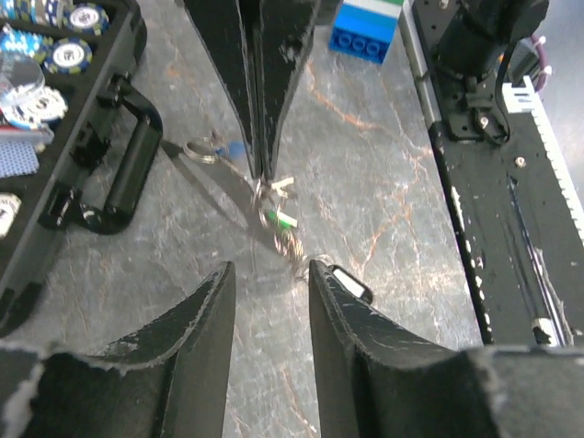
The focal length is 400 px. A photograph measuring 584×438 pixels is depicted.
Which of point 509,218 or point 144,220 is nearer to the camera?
point 144,220

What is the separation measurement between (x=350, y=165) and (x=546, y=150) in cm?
21.0

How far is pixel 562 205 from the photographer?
39.9cm

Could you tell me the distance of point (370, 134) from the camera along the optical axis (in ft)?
1.358

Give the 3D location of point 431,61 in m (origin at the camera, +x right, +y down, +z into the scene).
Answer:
(0.155, -0.175, 0.447)

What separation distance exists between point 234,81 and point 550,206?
36.6cm

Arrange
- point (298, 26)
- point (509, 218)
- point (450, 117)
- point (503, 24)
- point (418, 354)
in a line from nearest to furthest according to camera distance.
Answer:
point (418, 354) < point (298, 26) < point (503, 24) < point (509, 218) < point (450, 117)

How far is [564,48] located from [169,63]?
1.516 ft

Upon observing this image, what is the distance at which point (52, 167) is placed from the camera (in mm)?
303

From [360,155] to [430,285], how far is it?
0.468 feet

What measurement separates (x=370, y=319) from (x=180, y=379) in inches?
1.87

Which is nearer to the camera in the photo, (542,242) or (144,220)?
(144,220)

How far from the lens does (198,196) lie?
370 mm

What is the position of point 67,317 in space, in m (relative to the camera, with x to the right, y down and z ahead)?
(-0.186, 0.082, 0.319)

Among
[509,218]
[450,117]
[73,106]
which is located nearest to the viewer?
[73,106]

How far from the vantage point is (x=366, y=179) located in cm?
39.4

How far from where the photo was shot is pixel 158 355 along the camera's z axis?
0.069 metres

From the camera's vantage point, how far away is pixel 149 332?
85 millimetres

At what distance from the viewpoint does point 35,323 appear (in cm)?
31.5

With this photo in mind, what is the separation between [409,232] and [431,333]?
3.63 inches

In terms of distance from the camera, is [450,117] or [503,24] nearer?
[503,24]

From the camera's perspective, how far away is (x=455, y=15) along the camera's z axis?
407mm

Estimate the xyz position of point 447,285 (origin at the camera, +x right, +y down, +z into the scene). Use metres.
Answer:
(0.139, 0.060, 0.361)
